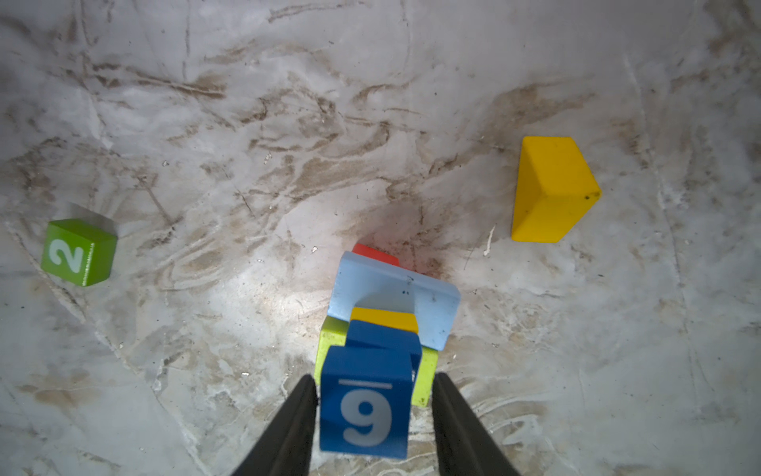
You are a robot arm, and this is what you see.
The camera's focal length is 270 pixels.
**Question:** If the yellow wedge block at pixel (552,189) is handed over to where the blue numbered cube at pixel (367,407) sits, which way does it travel in the image, right or left? Format: JSON
**Answer:** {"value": "left"}

**Question:** To bring the yellow wedge block at pixel (552,189) into the middle of the view after focusing on the blue numbered cube at pixel (367,407), should I tell the operator to pan right or left? Format: JSON
**Answer:** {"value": "right"}

**Question:** Considering only the yellow wedge block at pixel (552,189) and the blue numbered cube at pixel (367,407), is the yellow wedge block at pixel (552,189) in the foreground or the background? Format: JSON
**Answer:** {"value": "the background"}

**Question:** Treating the image as a 2D array with row 0 at the bottom, is the yellow wedge block at pixel (552,189) in a lower-numbered row than the blue numbered cube at pixel (367,407)? Format: JSON
**Answer:** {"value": "no"}

**Question:** If you spun the picture half a turn, which of the blue numbered cube at pixel (367,407) or the yellow wedge block at pixel (552,189) would sit higher in the frame? Format: JSON
**Answer:** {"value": "the blue numbered cube"}

